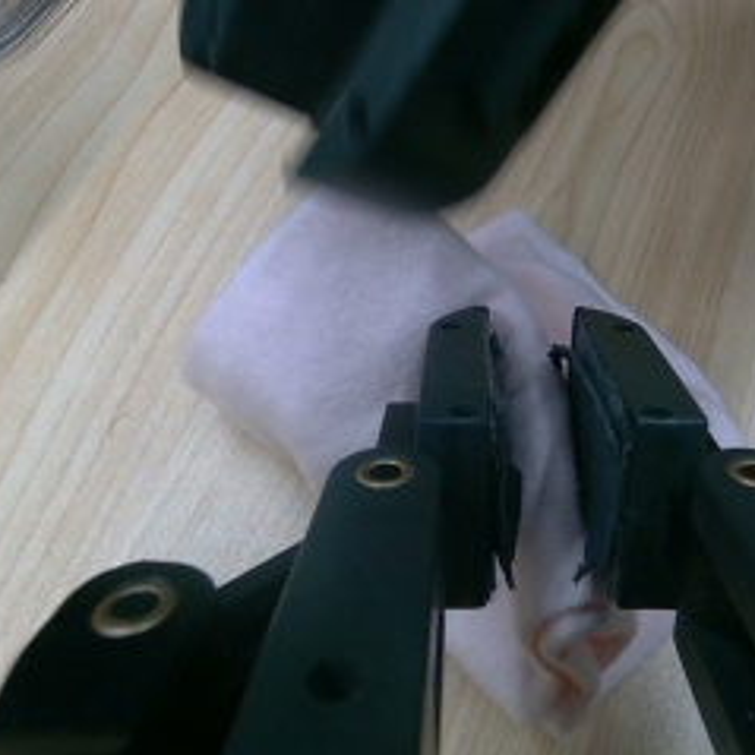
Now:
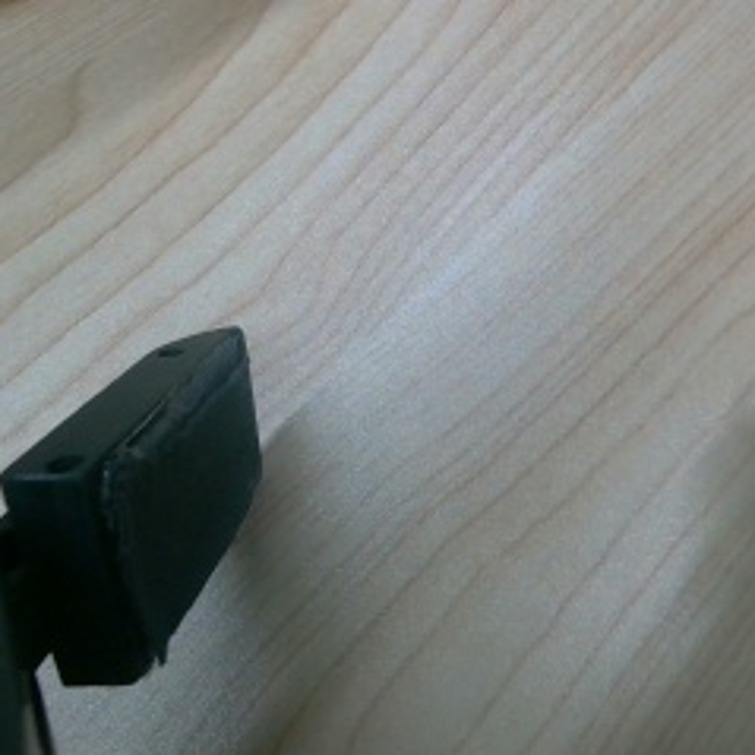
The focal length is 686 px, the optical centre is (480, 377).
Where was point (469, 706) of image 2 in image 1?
out of view
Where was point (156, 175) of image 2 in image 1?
out of view
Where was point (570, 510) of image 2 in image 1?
out of view
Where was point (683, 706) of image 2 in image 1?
out of view
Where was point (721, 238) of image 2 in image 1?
out of view
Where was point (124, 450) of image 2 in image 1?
on the gripper
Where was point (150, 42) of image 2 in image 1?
out of view
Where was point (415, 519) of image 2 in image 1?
out of view
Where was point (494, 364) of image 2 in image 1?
out of view
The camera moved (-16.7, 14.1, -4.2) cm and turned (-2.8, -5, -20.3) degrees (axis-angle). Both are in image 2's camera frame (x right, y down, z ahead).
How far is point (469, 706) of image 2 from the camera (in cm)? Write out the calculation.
In image 1: out of view, so can't triangulate
Depth ≈ 8.6 cm
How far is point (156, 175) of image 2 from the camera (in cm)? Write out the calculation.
In image 1: out of view, so can't triangulate
Depth ≈ 12.1 cm
